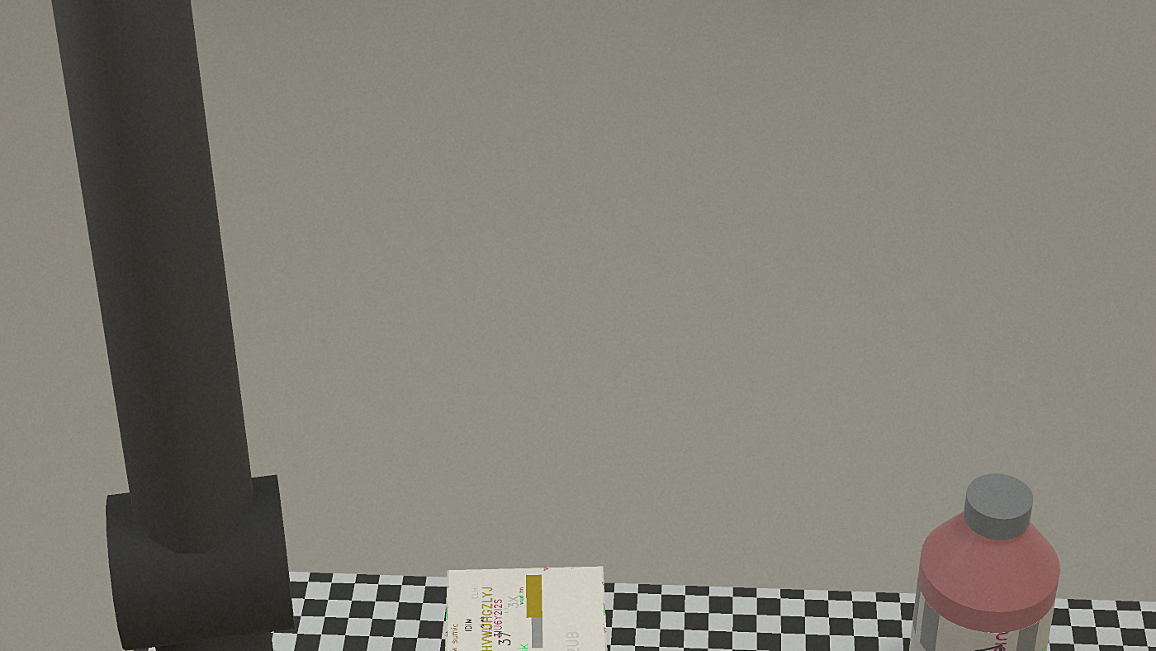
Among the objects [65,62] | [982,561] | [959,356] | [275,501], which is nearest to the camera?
[65,62]

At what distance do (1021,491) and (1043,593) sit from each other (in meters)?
0.049

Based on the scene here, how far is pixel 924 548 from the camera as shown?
1077 millimetres

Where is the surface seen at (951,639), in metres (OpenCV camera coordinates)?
(0.173, 0.145, 1.067)

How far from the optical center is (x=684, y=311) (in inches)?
95.70

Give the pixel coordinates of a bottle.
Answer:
[987,575]

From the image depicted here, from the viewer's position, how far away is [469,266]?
2.495 m

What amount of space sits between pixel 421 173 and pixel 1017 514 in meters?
1.659

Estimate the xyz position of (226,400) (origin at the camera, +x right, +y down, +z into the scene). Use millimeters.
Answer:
(-138, 29, 909)

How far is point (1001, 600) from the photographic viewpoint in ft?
3.433

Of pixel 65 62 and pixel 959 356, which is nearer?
pixel 65 62

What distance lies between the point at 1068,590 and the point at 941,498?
0.159m

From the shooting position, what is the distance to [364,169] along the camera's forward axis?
263.7cm

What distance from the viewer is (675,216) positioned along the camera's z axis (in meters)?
2.561

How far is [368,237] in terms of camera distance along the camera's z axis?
2537 mm

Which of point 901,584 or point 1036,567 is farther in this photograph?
point 901,584

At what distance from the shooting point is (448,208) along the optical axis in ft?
8.456

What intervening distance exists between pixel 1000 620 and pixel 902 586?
1.076m
